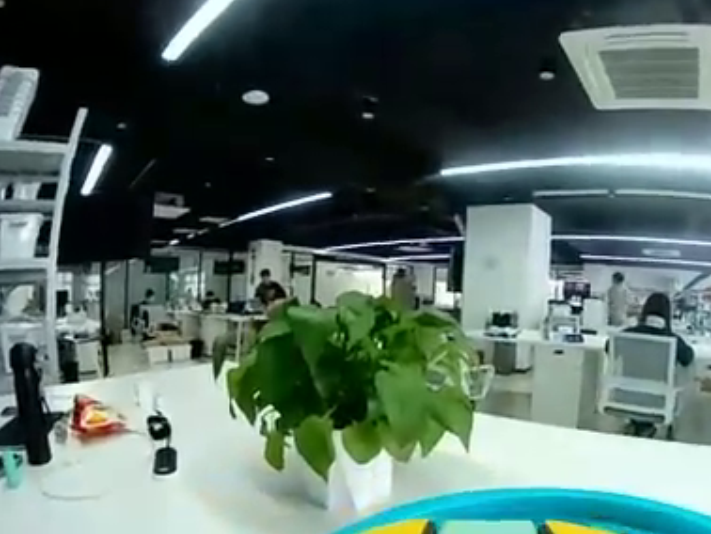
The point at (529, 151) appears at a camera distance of 3.51 metres.
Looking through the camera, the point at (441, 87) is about 2.76 metres away.
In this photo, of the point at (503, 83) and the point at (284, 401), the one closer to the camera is the point at (284, 401).
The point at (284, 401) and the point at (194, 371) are 1.16 metres apart.
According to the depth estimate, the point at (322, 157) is 4.27 metres from the camera.
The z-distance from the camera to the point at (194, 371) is 1.44 metres.
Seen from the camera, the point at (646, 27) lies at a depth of 1.34 metres.
